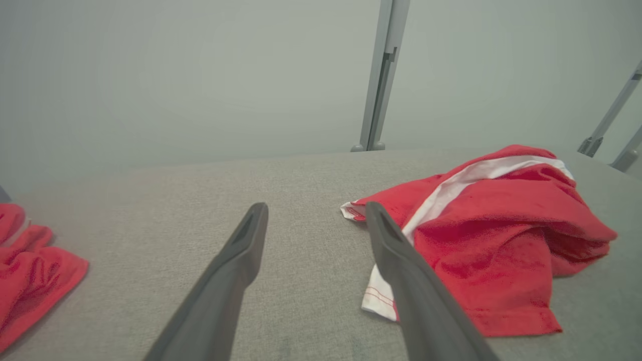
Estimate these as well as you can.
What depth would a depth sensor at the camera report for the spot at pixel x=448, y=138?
From where the picture was taken, the spot at pixel x=448, y=138 is about 32.8 inches away.
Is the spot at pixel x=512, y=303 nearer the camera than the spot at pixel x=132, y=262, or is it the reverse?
Comparing how far the spot at pixel x=512, y=303 and the spot at pixel x=132, y=262 are from the camera, the nearer is the spot at pixel x=512, y=303.
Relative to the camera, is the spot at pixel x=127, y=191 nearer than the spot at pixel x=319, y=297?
No
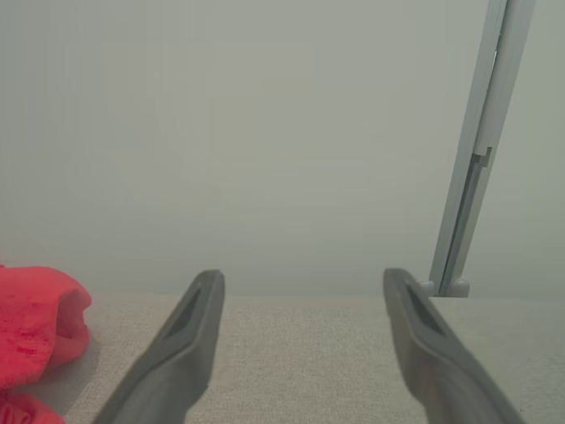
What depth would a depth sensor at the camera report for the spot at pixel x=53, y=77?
From where the picture was taken, the spot at pixel x=53, y=77 is about 24.7 inches away.
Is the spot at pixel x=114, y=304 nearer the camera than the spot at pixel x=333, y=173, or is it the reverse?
Comparing how far the spot at pixel x=114, y=304 and the spot at pixel x=333, y=173 are from the camera, the nearer is the spot at pixel x=114, y=304.
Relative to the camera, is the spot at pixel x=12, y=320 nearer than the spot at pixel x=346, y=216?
Yes
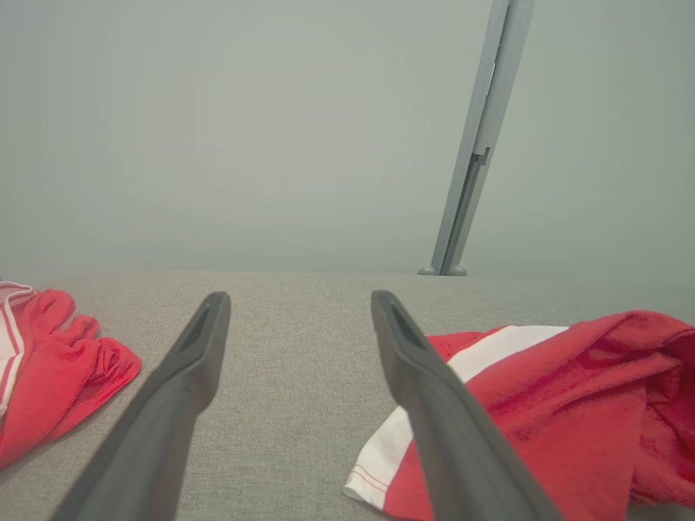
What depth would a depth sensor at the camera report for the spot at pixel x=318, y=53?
From where the picture was taken, the spot at pixel x=318, y=53 is about 24.2 inches away.
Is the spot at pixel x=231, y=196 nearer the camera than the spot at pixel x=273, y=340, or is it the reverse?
Comparing how far the spot at pixel x=231, y=196 and the spot at pixel x=273, y=340 are from the camera, the nearer is the spot at pixel x=273, y=340.
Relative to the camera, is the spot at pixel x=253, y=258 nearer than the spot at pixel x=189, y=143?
No
